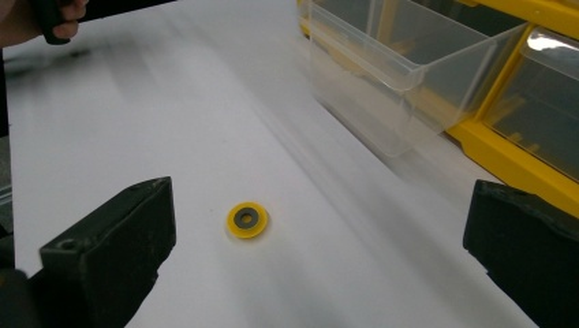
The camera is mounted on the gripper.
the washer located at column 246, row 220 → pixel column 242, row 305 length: 5.8cm
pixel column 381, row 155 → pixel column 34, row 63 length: 44.2cm
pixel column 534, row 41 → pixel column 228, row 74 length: 27.9cm
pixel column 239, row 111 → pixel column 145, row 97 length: 11.1cm
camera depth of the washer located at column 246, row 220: 21.9cm
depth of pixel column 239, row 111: 30.4cm
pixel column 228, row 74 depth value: 34.8cm
